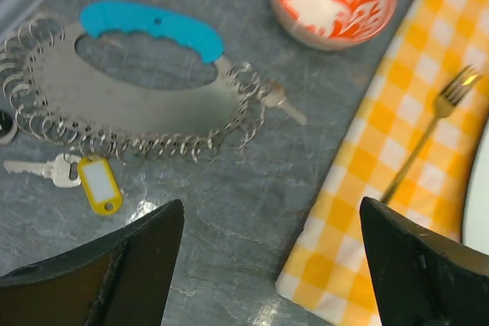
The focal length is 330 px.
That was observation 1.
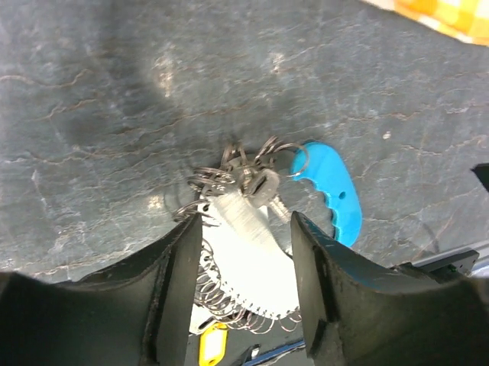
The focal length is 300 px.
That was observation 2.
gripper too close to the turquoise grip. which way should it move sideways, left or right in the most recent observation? left
